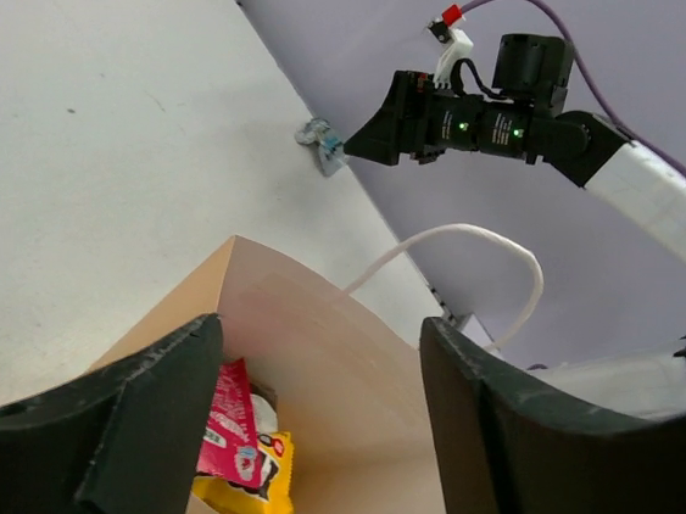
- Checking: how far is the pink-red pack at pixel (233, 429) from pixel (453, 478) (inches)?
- approximately 7.5 inches
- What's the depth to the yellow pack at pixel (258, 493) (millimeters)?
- approximately 258 millimeters
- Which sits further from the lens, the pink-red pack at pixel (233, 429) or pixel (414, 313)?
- pixel (414, 313)
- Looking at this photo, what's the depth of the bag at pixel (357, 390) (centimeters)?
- approximately 31.9 centimeters
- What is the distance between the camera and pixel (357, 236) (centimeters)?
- approximately 75.1 centimeters
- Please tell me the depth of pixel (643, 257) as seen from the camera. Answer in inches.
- approximately 27.7 inches
